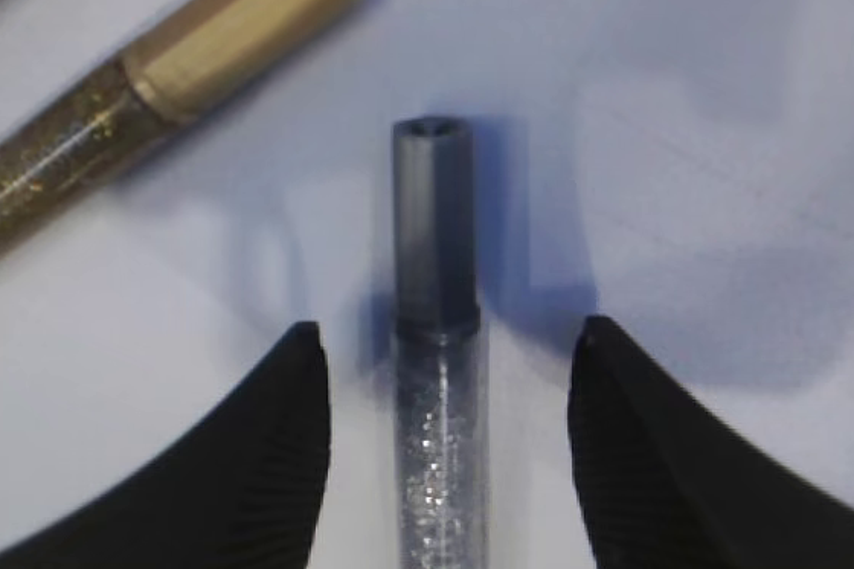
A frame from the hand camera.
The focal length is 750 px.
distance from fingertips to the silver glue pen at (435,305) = 0.5 inches
